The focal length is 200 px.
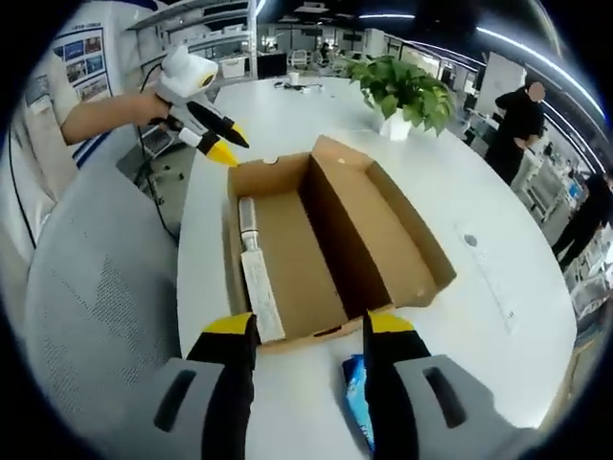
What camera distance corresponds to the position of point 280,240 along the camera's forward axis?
335mm

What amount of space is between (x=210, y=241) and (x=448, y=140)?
1013 millimetres

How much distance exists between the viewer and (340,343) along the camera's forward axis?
236mm

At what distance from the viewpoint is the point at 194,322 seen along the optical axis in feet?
0.783

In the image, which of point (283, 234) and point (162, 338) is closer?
point (162, 338)

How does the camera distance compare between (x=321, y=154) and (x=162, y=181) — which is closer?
(x=321, y=154)

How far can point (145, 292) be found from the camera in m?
0.204

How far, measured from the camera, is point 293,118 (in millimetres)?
676

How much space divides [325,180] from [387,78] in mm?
414

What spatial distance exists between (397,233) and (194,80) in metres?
0.384

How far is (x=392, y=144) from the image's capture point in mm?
591

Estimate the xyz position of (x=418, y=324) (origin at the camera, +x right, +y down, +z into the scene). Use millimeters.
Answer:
(169, 149, 249)

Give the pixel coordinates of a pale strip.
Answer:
(261, 293)

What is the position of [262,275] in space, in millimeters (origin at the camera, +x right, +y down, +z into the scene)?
(-52, 57, 229)

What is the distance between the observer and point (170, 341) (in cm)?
21.5

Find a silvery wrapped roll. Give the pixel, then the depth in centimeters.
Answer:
(247, 219), 32.3 centimeters

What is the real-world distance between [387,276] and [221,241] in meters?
0.269

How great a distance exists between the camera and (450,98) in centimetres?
42.1

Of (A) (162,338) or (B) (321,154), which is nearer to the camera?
(A) (162,338)
